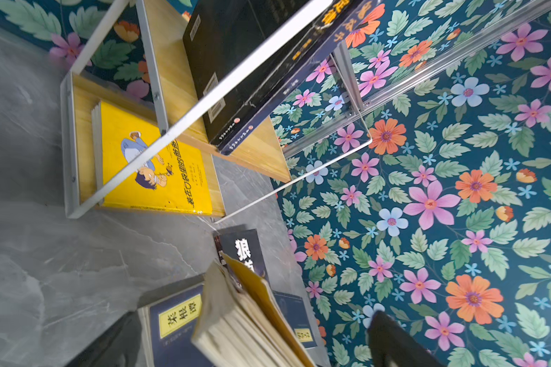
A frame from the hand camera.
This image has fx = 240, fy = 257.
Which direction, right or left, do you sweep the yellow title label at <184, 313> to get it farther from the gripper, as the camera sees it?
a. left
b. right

a. left

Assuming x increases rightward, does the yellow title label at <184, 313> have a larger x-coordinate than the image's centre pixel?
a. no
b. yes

a. no

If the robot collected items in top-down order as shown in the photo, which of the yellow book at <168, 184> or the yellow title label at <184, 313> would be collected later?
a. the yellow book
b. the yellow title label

b. the yellow title label

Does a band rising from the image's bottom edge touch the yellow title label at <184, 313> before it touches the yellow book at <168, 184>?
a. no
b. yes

b. yes

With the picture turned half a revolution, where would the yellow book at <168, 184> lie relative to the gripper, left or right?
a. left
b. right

b. right

